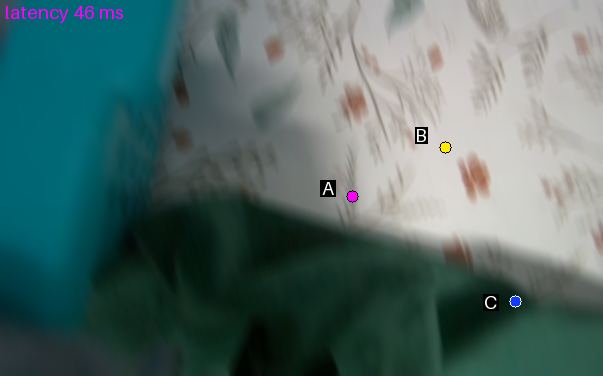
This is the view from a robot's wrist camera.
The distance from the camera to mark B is 6 inches.
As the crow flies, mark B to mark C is 3 inches.
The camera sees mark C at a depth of 5 inches.
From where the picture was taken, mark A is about 5 inches away.
